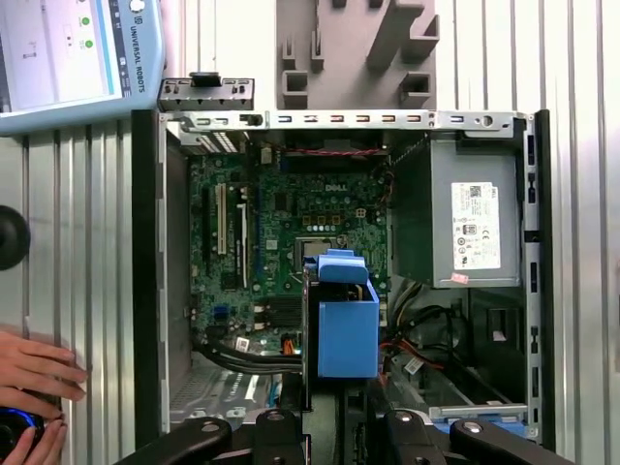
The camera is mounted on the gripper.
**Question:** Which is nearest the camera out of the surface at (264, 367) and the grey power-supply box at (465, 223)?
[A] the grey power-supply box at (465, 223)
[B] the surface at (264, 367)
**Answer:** [A]

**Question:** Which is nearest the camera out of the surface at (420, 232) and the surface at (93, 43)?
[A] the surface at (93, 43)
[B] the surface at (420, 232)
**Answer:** [B]

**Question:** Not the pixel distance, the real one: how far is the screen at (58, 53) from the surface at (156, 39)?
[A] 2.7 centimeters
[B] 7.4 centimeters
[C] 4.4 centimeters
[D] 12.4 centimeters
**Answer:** [D]

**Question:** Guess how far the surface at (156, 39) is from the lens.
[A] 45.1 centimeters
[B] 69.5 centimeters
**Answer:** [A]

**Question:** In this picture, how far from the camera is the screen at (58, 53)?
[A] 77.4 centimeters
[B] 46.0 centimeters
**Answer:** [B]

